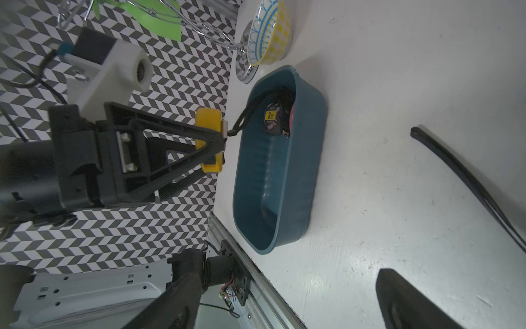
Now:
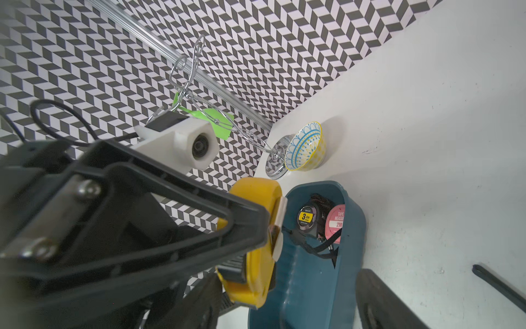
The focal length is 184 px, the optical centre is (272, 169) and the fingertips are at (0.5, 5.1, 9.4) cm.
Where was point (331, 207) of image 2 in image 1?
[293, 100]
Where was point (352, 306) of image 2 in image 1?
[310, 186]
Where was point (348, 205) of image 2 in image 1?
[299, 89]
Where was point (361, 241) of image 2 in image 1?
[321, 129]
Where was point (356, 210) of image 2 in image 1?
[312, 94]
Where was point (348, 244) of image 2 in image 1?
[301, 133]
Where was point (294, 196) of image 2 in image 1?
[258, 94]
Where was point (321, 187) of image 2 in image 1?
[278, 76]
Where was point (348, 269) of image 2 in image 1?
[303, 156]
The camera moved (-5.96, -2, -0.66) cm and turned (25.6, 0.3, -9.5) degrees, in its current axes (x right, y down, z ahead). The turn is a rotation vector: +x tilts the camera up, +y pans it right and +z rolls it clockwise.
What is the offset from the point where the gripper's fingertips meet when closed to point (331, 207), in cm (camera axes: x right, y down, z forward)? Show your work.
Same point in image 1: (293, 100)
Lens distortion: small
Without the rotation = (293, 100) rotated by (-25.6, -0.3, 9.5) degrees = (295, 189)
Disparity in x = 295 - 331 = -36 px
Pixels from centre = 295 - 272 = 23 px
Depth = (focal length × move right - pixels from centre × move ahead) / disparity = (184 × (-5.96) - 23 × (-0.66)) / (-36) = (-1096.64 - (-15.18)) / (-36) = -1081.46 / (-36) = 30.0 cm
Right of the camera ≈ 9.6 cm
Down from the camera ≈ 5.7 cm
Offset = (right, down, depth) - fingertips = (9.6, 5.7, 30.0) - (0.5, 5.1, 9.4) = (9.1, 0.6, 20.6) cm
Between the fingers? no
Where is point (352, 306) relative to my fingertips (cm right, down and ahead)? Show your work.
Same point in image 1: (310, 186)
Lens distortion: small
Without the rotation = (310, 186) rotated by (-25.6, -0.3, 9.5) degrees = (304, 286)
Disparity in x = 304 - 352 = -48 px
Pixels from centre = 304 - 272 = 32 px
Depth = (focal length × move right - pixels from centre × move ahead) / disparity = (184 × (-5.96) - 32 × (-0.66)) / (-48) = (-1096.64 - (-21.12)) / (-48) = -1075.52 / (-48) = 22.4 cm
Right of the camera ≈ 9.7 cm
Down from the camera ≈ 15.5 cm
Offset = (right, down, depth) - fingertips = (9.7, 15.5, 22.4) - (0.5, 5.1, 9.4) = (9.2, 10.4, 13.0) cm
Between the fingers? no
